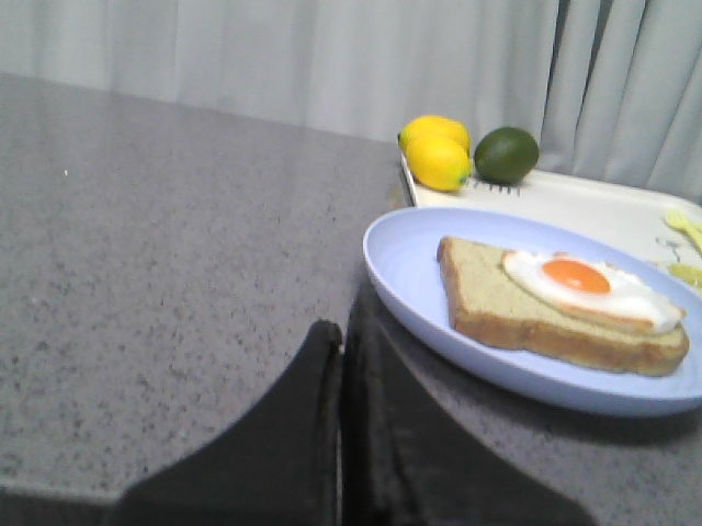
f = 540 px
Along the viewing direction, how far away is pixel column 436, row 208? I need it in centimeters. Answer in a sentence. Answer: The depth of pixel column 436, row 208 is 42.4 centimeters.
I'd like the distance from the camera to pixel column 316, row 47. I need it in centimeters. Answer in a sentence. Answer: Pixel column 316, row 47 is at a depth of 72.6 centimeters.
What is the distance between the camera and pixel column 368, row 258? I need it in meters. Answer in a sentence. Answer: Pixel column 368, row 258 has a depth from the camera of 0.314 meters.
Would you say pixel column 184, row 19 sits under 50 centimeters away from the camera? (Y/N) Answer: N.
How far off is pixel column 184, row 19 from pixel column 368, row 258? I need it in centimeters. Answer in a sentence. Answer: The segment joining pixel column 368, row 258 and pixel column 184, row 19 has a length of 53.8 centimeters.
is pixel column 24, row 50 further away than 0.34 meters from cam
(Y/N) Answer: Y.
